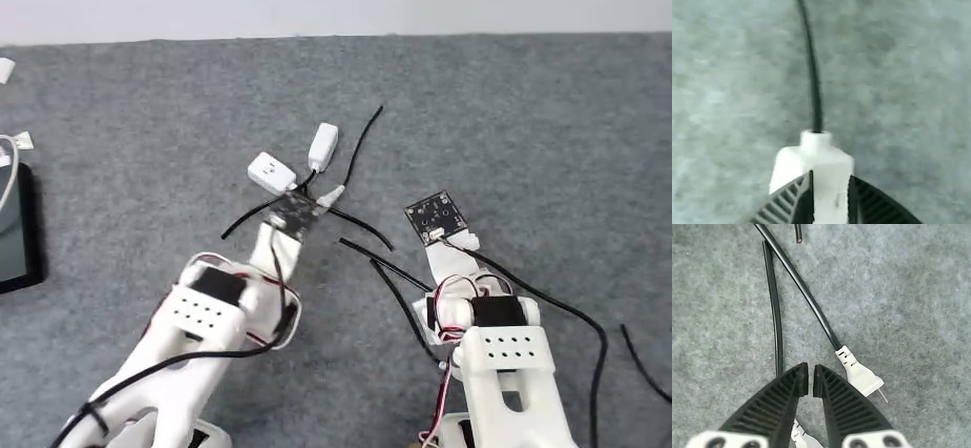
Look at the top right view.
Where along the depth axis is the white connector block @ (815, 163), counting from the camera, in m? 0.124 meters.
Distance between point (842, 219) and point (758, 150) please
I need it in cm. 4.4 centimeters.
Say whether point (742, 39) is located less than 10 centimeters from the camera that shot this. No.
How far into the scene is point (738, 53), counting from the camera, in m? 0.134 meters.
